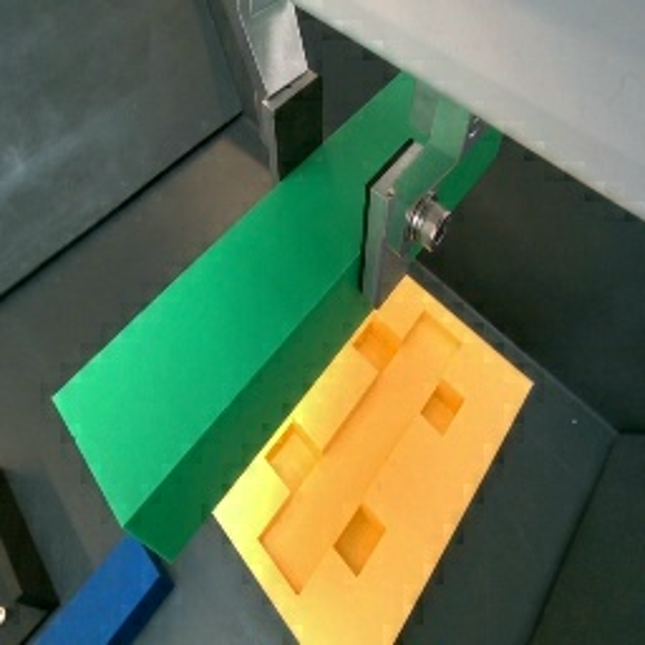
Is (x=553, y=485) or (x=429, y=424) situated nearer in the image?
(x=429, y=424)

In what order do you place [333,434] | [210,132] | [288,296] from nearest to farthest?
[288,296] → [333,434] → [210,132]

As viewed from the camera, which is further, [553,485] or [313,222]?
[553,485]

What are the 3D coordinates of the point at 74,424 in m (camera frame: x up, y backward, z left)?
(-0.022, -0.112, 0.069)

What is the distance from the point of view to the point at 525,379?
31.8 cm

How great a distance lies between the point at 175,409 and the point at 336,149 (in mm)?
102

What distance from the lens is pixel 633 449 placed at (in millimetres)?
327

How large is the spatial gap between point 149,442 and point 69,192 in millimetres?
449

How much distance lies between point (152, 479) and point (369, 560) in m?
0.198

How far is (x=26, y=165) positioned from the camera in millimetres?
440

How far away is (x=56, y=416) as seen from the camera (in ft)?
1.222

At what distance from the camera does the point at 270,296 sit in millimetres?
133

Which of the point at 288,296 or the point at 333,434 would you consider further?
the point at 333,434

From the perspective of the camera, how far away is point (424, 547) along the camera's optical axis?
26.6 cm

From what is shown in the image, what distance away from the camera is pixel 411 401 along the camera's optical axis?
1.063ft

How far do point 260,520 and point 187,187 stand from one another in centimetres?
35.2

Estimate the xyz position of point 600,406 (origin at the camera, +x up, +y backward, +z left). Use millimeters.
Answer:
(-58, -354, -260)

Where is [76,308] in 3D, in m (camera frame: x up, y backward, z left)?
(0.011, -0.427, 0.261)

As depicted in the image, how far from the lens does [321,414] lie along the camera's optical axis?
0.310 metres

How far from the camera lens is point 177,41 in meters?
0.516

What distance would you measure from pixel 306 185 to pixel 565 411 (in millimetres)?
331

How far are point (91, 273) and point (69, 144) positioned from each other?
0.396 feet

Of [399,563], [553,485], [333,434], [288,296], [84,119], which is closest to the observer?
[288,296]
